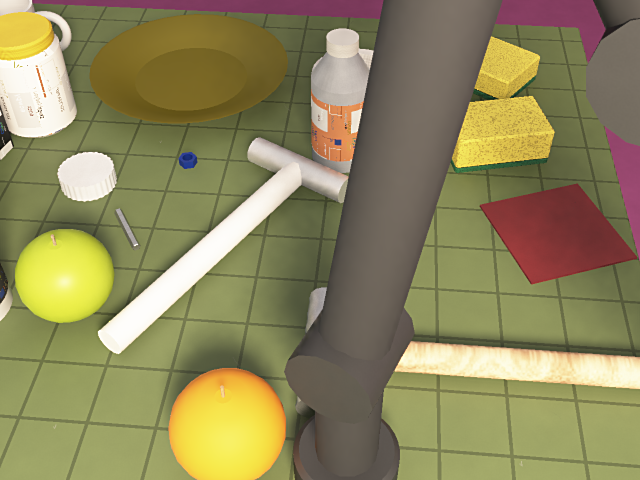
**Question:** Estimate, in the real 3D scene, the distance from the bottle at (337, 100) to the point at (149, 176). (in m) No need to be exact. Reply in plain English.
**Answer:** Estimated: 0.21 m.

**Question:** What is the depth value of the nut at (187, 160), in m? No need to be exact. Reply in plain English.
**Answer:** 0.83 m.

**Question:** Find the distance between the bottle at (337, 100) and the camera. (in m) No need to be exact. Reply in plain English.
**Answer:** I'd estimate 0.75 m.

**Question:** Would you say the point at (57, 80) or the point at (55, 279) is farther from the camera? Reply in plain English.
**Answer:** The point at (57, 80) is the farther one.

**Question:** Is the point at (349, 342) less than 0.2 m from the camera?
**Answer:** Nope.

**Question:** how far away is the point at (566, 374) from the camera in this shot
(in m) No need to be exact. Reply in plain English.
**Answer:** 0.62 m or so.

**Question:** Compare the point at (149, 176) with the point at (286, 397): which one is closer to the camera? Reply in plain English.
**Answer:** The point at (286, 397) is nearer.

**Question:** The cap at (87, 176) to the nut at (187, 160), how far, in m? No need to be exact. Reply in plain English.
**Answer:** Around 0.10 m.

